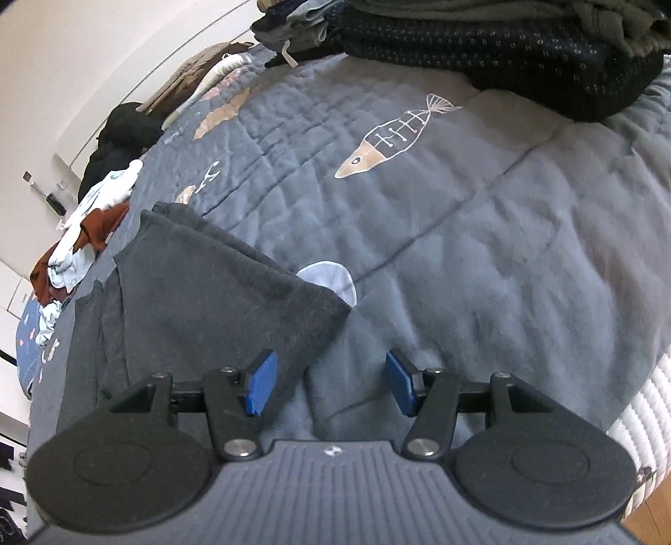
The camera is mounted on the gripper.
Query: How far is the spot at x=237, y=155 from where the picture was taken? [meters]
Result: Approx. 0.433 m
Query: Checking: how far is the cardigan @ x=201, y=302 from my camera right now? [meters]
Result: Approx. 0.222 m
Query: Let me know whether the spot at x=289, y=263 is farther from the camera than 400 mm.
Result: Nope
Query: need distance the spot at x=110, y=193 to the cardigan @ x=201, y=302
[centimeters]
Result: Approx. 78.9 cm
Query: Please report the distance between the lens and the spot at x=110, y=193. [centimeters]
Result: Approx. 72.0 cm
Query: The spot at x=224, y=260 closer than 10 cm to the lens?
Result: Nope
